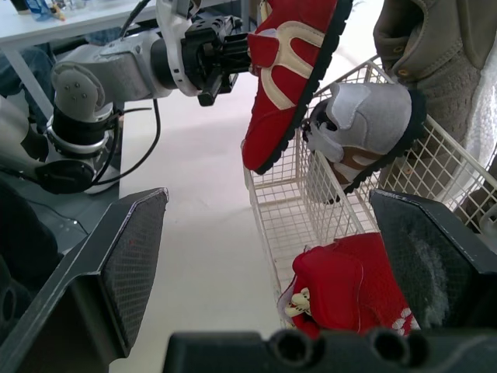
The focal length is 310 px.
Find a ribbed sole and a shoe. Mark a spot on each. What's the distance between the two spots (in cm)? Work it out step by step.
Ribbed sole: at (337, 27), depth ≈ 19.8 cm
Shoe: at (292, 46), depth ≈ 21.0 cm
Difference in the image plane ≈ 2.9 cm
Depth difference = 21.0 - 19.8 = 1.2 cm
Straight-line distance = √(difference in the image plane² + depth difference²) = √(2.9² + 1.2²) = 3.1 cm
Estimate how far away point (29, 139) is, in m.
0.33
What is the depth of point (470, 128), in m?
0.24
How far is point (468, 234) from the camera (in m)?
0.07
